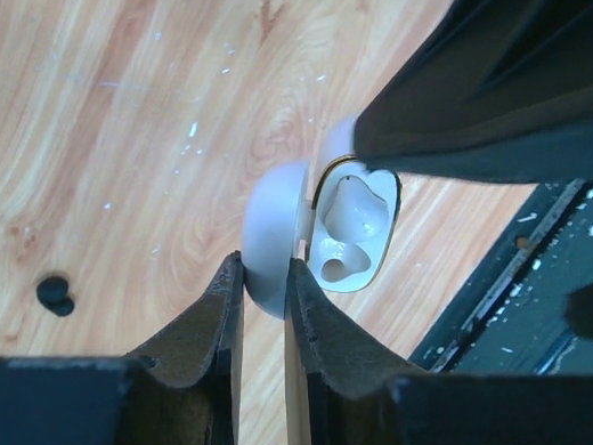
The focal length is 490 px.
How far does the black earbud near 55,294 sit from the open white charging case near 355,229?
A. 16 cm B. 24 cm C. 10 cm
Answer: B. 24 cm
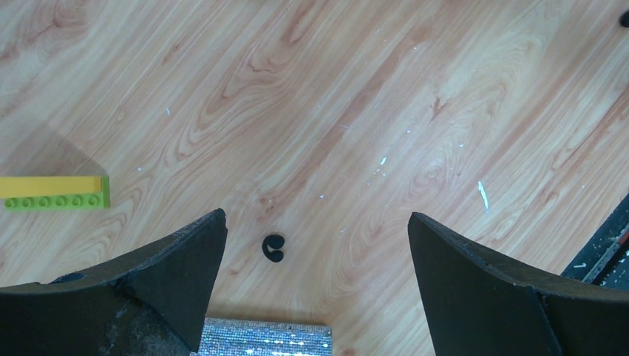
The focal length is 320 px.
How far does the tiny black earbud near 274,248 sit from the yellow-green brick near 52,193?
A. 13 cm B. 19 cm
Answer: B. 19 cm
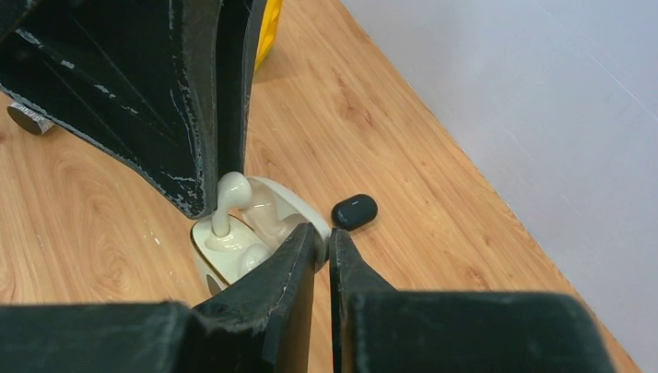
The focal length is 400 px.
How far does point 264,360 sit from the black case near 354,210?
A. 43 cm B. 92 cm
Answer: A. 43 cm
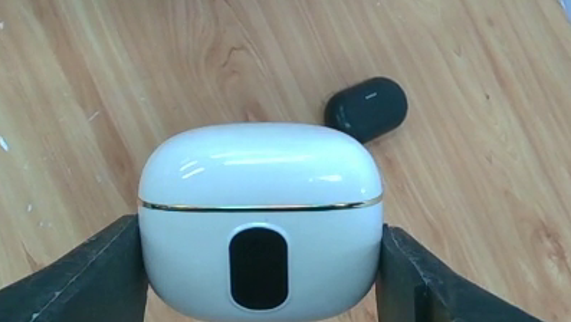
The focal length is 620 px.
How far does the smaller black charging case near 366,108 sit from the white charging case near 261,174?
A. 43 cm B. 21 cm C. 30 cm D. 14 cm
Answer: C. 30 cm
